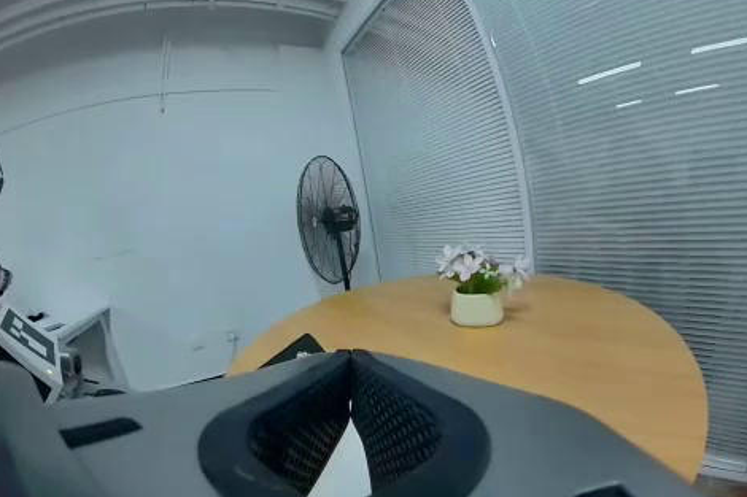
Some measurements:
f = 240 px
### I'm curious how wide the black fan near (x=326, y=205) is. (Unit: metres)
0.4

